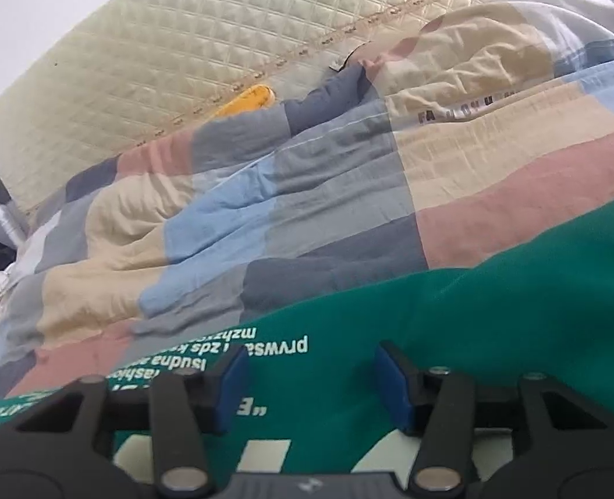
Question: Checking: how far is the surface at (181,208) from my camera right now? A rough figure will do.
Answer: 609 mm

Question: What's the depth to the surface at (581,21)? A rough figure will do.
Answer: 423 mm

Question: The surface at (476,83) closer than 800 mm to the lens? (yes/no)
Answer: yes

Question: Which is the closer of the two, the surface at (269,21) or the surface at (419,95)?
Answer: the surface at (419,95)

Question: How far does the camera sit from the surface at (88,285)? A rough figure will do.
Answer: 547 mm

